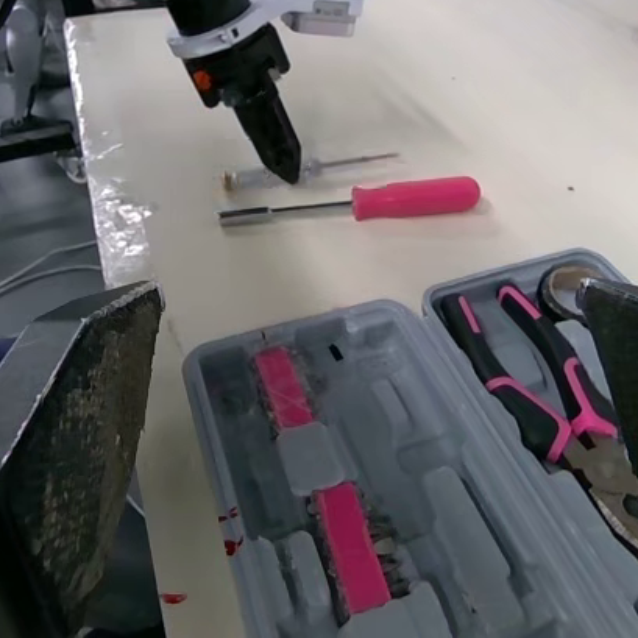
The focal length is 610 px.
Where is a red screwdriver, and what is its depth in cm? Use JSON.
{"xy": [445, 194], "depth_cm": 38.7}
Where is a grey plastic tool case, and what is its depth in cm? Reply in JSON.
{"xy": [507, 552], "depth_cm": 23.4}
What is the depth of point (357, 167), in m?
0.439
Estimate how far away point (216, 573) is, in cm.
23.6
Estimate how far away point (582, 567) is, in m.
0.227
